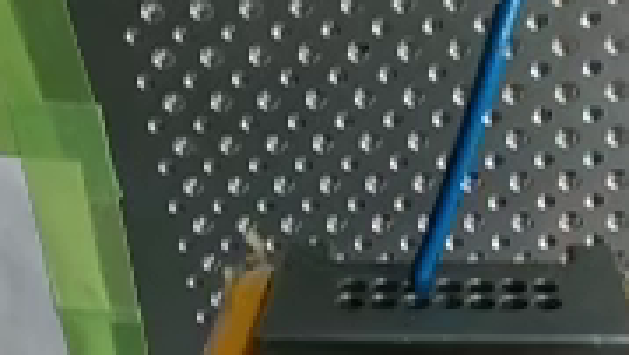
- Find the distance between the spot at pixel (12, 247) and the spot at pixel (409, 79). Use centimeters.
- About 21 cm.
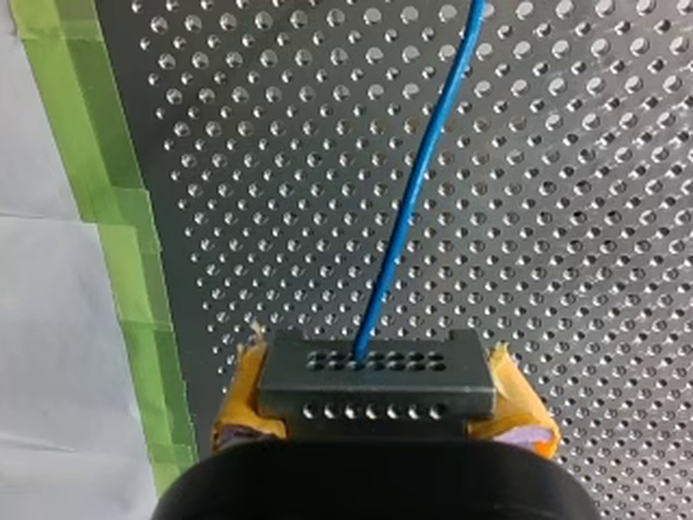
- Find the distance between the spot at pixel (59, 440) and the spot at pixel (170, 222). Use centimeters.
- About 27 cm.
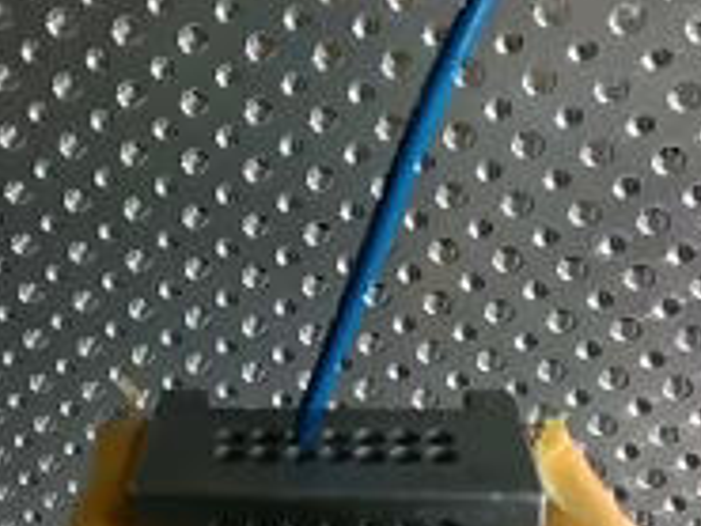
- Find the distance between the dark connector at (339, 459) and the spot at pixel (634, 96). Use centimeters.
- About 23 cm.
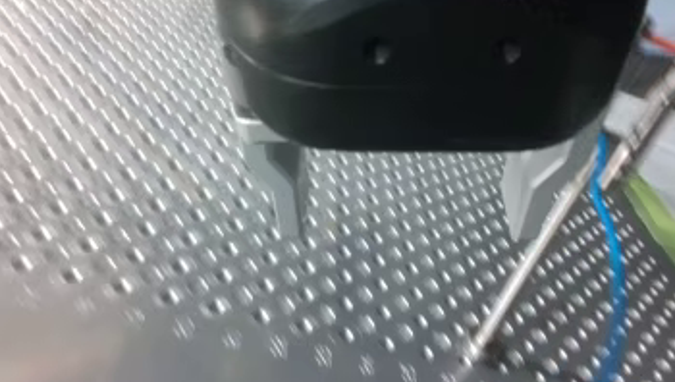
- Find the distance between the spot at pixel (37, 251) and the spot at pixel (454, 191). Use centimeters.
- About 27 cm.
